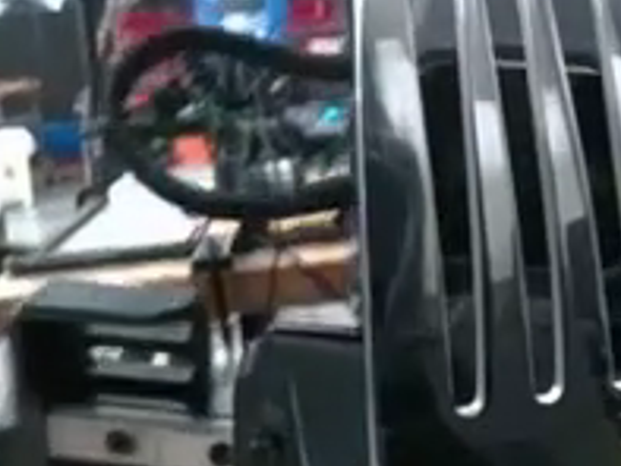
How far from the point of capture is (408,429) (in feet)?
0.260

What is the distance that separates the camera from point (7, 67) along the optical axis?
5.383 metres

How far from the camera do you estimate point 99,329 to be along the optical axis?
202 mm

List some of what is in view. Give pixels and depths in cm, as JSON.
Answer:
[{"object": "white-handled fork", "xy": [493, 209], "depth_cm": 8.5}]

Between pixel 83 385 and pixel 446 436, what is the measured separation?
137mm

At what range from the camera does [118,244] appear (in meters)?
1.721

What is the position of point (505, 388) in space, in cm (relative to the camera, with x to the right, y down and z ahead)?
(1.6, 1.2, 7.9)

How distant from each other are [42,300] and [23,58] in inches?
213.56

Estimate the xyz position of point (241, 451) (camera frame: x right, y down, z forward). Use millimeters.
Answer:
(-12, 39, 180)

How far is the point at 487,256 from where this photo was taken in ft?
0.273

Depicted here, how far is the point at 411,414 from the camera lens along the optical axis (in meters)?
0.079

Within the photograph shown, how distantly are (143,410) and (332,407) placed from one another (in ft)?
0.167

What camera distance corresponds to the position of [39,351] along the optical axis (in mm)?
201

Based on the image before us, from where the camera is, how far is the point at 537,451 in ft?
0.254
